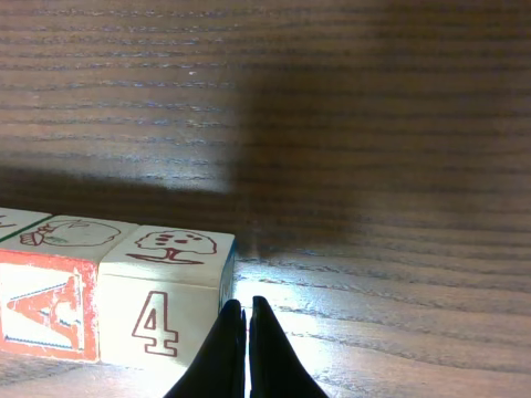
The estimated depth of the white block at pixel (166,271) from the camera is 8.7 centimetres.
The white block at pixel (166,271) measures 3.1 centimetres across.
